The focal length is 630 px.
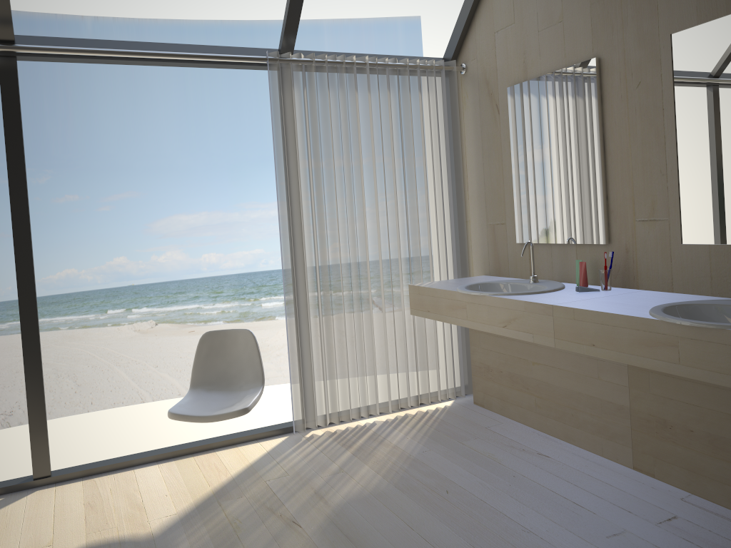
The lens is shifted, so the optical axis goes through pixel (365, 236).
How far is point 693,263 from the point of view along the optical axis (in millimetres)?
2572

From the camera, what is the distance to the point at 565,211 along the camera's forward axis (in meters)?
3.18

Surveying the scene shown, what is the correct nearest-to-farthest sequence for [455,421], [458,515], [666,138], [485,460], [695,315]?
[695,315] < [458,515] < [666,138] < [485,460] < [455,421]

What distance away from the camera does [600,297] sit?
8.75ft

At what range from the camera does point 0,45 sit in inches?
112

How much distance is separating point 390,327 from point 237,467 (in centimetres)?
115

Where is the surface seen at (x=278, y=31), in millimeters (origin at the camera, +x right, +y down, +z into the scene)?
(-1879, -4394, 13582)

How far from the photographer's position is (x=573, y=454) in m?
2.97

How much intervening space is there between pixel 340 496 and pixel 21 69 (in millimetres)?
12116

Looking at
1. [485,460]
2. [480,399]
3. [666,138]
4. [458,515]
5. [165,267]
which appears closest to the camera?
[458,515]

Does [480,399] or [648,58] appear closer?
[648,58]

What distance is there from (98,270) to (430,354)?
10.5 m

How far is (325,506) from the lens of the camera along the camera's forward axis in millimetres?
2612

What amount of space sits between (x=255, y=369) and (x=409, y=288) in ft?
3.42

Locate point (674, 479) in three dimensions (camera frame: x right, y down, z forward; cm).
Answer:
(126, 99, 257)

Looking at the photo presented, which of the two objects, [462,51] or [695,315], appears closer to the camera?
[695,315]

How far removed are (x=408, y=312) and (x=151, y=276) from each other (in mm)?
10339

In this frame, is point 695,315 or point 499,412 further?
point 499,412

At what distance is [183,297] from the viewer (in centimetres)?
1319

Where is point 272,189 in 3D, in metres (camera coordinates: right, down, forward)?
(-2.01, -1.01, 13.61)

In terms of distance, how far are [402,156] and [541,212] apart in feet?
2.88

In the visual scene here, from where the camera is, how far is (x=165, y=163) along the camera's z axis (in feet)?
42.8

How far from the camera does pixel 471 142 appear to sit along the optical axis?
12.8 ft
